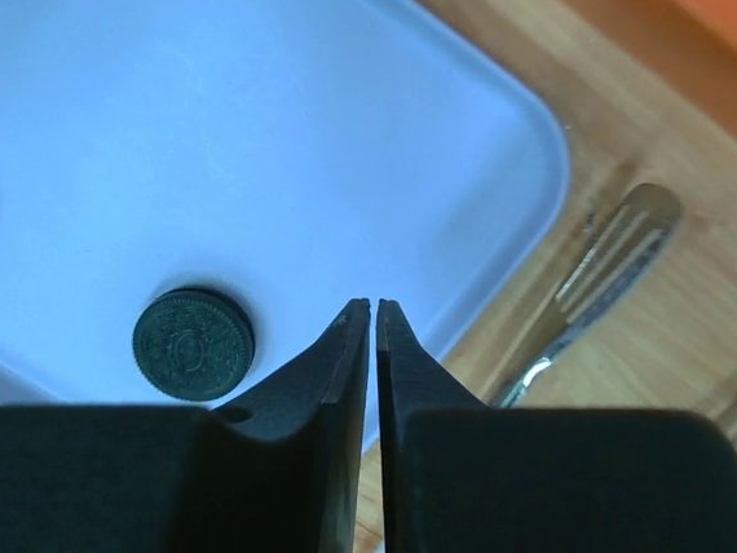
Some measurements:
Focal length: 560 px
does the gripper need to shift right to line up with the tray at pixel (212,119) no
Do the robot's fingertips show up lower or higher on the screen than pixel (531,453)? higher
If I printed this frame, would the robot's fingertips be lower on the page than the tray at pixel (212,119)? yes
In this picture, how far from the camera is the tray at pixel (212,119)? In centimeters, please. 20.0
